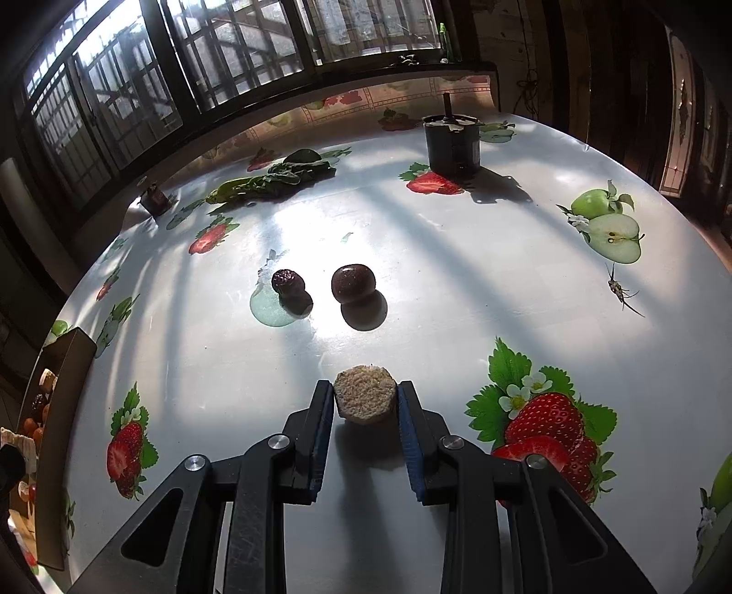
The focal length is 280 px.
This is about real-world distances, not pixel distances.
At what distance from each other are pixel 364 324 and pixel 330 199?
171 millimetres

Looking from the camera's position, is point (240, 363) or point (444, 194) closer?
point (240, 363)

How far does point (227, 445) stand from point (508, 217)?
25.2 centimetres

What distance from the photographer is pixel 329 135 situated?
0.441 meters

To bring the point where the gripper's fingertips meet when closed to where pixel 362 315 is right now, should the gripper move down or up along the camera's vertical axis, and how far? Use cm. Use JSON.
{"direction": "up", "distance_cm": 3.7}

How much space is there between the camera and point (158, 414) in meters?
0.150

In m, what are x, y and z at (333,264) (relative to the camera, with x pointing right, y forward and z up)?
(-0.020, 0.202, 0.037)

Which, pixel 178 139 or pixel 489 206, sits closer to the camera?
pixel 489 206

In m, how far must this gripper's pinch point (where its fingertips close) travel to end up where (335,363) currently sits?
0.027

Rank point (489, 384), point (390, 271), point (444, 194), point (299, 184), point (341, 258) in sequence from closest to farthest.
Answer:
point (489, 384), point (390, 271), point (341, 258), point (444, 194), point (299, 184)

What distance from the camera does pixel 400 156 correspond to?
0.318 meters

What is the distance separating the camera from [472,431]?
0.109 m

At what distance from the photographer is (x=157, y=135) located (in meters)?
0.975

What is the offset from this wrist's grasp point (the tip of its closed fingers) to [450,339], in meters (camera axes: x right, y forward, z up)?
(0.045, 0.011, 0.024)

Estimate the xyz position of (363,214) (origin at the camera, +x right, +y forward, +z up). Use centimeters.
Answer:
(0.2, 23.8, 9.0)

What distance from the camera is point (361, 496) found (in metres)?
0.102

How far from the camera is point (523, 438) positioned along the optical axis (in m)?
0.099

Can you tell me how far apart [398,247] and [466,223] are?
6.0 cm

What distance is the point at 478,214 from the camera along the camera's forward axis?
0.670 feet

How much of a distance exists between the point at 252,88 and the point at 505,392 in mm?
1416

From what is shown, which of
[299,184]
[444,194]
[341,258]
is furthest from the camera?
[299,184]

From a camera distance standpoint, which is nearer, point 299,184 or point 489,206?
point 489,206

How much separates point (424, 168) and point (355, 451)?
11.33 inches

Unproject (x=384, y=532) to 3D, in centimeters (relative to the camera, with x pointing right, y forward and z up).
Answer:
(0.9, 9.0, -8.9)

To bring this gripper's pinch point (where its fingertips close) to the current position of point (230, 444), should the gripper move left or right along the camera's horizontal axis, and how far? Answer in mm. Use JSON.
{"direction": "left", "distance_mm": 72}

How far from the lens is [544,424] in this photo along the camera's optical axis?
3.93 inches

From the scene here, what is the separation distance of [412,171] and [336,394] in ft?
0.861
